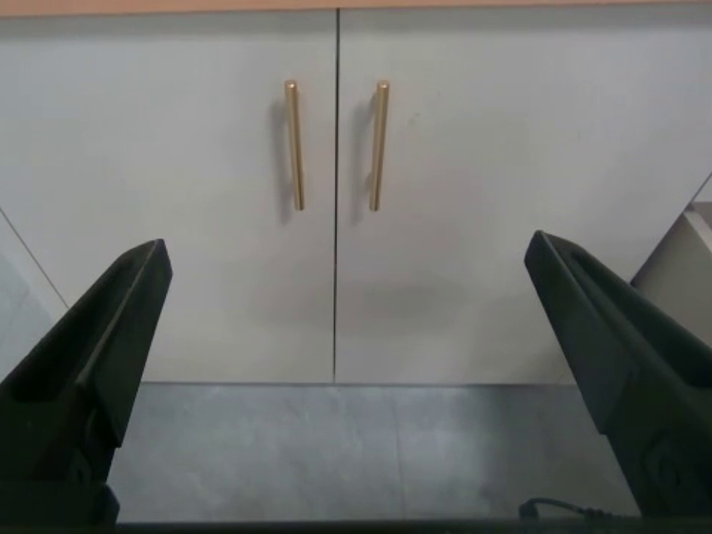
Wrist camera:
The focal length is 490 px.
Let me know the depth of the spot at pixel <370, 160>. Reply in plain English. The spot at pixel <370, 160> sits about 49.2 centimeters away.
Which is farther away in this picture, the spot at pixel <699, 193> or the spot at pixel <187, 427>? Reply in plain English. The spot at pixel <187, 427> sits farther back.
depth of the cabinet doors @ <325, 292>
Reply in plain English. The camera is 65.6 centimeters from the cabinet doors @ <325, 292>.
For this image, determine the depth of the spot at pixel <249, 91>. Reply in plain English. The camera is 42.1 centimeters from the spot at pixel <249, 91>.
